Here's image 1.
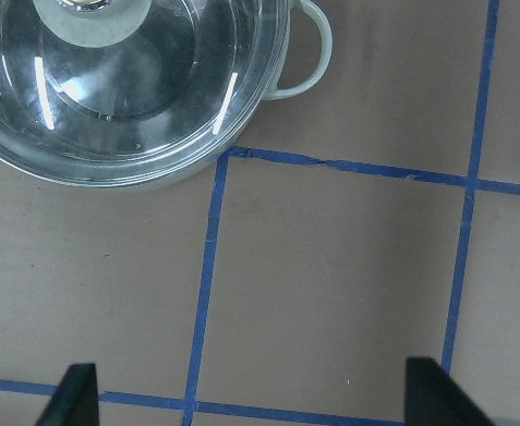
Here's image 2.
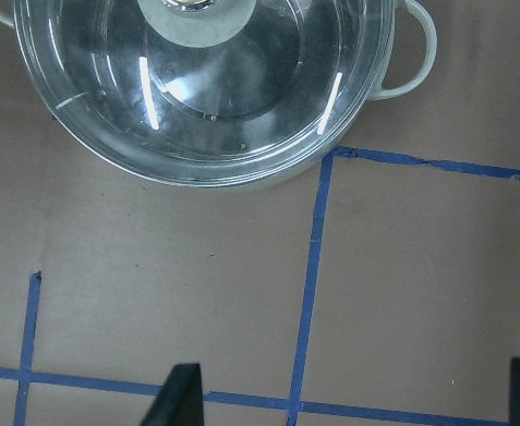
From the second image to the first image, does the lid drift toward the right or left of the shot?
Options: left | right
left
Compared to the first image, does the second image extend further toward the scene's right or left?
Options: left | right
left
